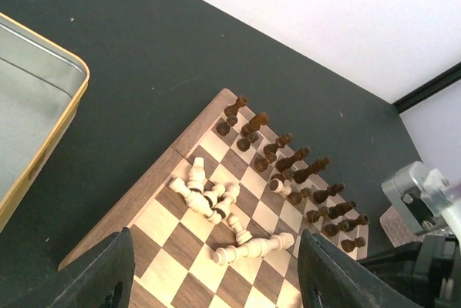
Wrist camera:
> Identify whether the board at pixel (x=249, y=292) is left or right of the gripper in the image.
right
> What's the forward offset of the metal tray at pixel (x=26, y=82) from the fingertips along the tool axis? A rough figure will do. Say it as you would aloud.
two hundred millimetres
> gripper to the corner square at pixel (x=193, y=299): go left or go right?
left
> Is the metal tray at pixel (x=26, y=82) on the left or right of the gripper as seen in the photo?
left
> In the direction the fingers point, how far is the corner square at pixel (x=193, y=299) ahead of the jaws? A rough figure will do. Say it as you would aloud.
ninety-four millimetres
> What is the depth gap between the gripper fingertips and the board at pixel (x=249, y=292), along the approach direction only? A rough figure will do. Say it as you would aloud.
one hundred eighteen millimetres
